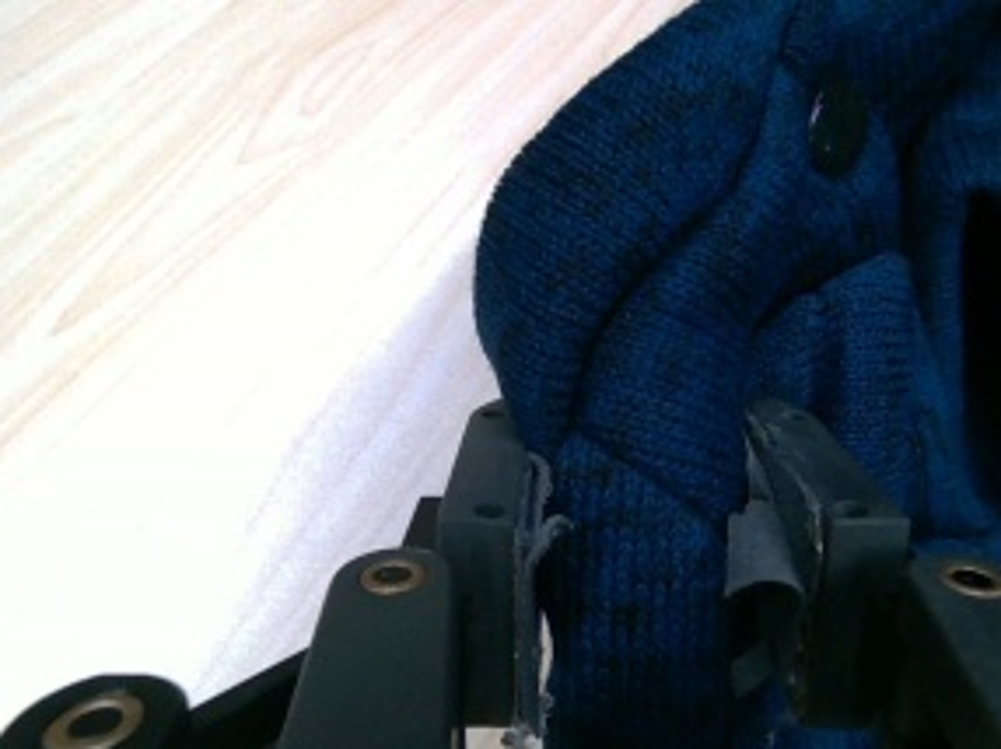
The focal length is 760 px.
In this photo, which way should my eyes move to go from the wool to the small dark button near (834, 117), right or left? right
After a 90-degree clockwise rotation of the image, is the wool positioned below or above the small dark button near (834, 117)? above
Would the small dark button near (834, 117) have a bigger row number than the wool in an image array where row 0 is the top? no
